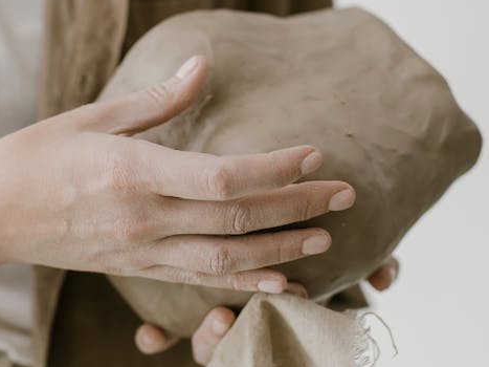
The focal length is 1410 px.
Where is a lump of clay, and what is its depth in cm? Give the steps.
Position in the image: (307, 106)
Opposite edges: (99, 96), (480, 147)
Apparent size = sqrt((480 - 99)^2 + (147 - 96)^2) = 384 px
True size ≈ 20.0 cm
Depth = focal length * true size / apparent size = 1410 * 20.0 / 384 = 73.4 cm
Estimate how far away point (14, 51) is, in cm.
84.1
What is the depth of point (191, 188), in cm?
66.2
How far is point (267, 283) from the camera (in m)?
0.70
